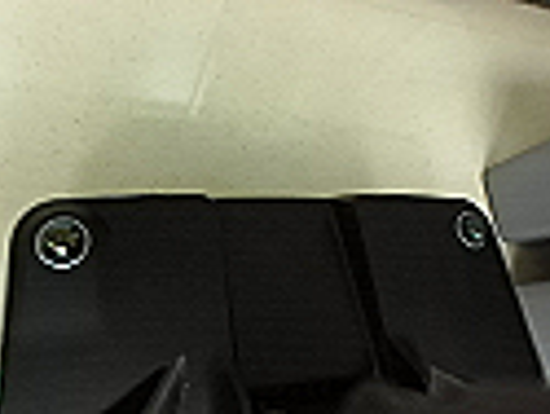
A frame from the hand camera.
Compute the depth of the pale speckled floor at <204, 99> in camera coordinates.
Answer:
32.7 inches.
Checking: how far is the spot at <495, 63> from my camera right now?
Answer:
46.3 inches.
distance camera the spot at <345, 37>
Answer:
39.7 inches.
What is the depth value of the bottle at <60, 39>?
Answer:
I can't find the bottle in this picture.
